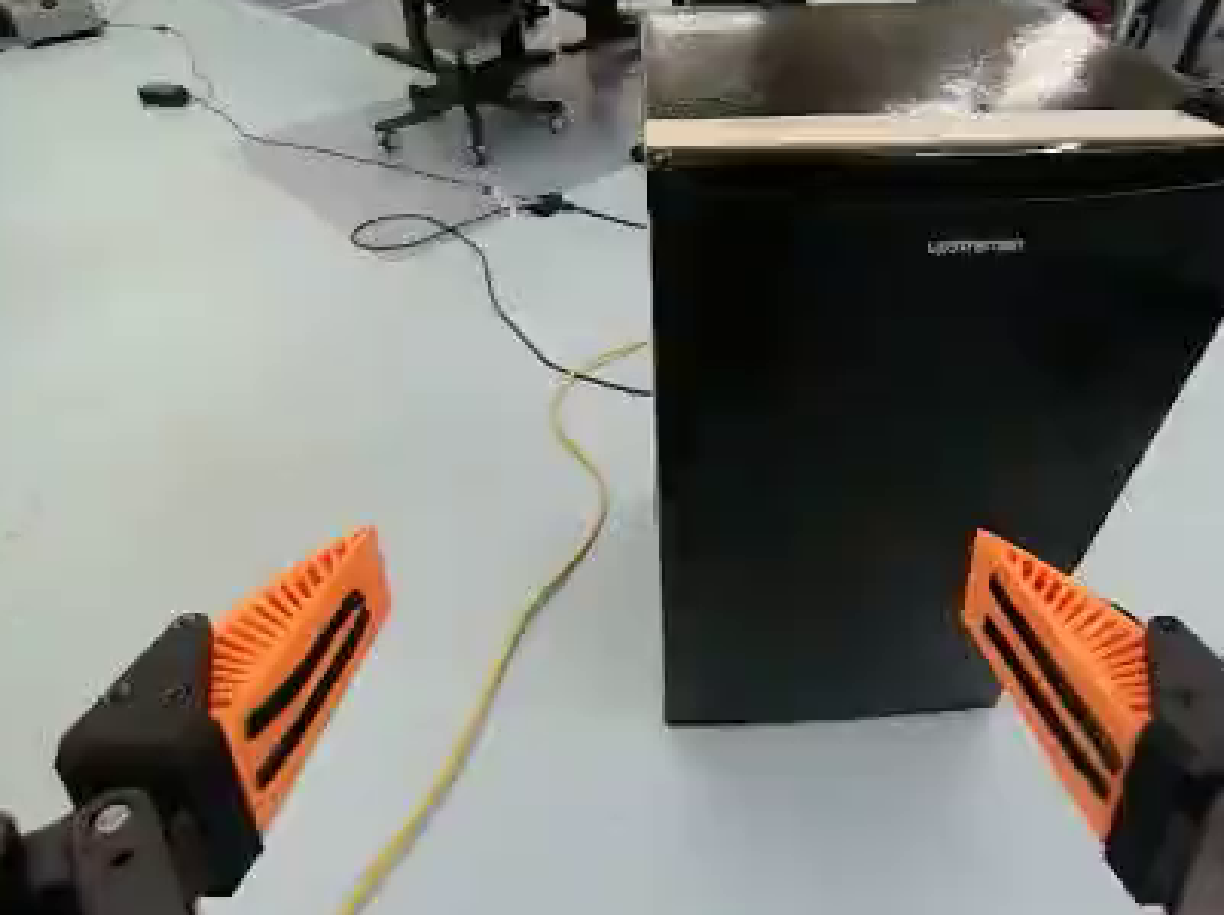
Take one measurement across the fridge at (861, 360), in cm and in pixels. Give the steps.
Actual size ≈ 45.4 cm
Opposite edges: (655, 367), (1204, 349)
Size in the image = sqrt((1204 - 655)^2 + (367 - 349)^2) = 549 px
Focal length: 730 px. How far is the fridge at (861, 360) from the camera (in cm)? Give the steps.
Depth = focal length * actual size / size in the image = 730 * 45.4 / 549 = 60.4 cm
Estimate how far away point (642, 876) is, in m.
0.847
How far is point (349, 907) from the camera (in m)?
0.823
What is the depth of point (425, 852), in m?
0.866
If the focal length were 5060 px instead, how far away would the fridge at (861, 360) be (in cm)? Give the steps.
Depth = focal length * actual size / size in the image = 5060 * 45.4 / 549 = 418.4 cm
